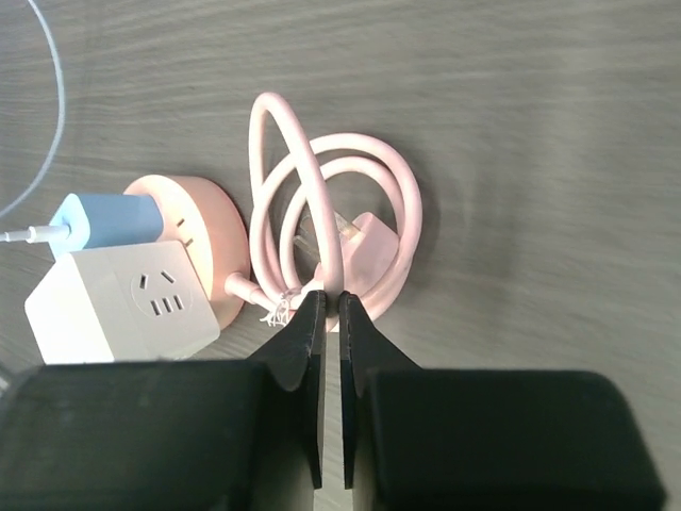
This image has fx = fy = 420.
**Question:** How far from the camera would you say point (180, 267) is? No need to be exact.
**Answer:** 22 centimetres.

**Question:** How far from the camera would you say point (570, 348) is? No need to be exact.
**Answer:** 16 centimetres.

**Question:** How far from the camera would you say point (483, 244) is? No need to be exact.
**Answer:** 17 centimetres.

**Question:** How far from the camera would you say point (348, 16) is? No need to be exact.
**Answer:** 20 centimetres.

**Question:** How far from the camera would you say point (501, 462) is? No need to be exact.
**Answer:** 3 centimetres.

**Question:** How far from the camera would you say point (451, 188) is? No need to be exact.
**Answer:** 18 centimetres.

**Question:** How far away does point (56, 340) sit from the point where this was shot? No need to be exact.
**Answer:** 19 centimetres.

**Question:** Using depth, how far is point (483, 244) from point (348, 16)? No need to be exact.
**Answer:** 13 centimetres.

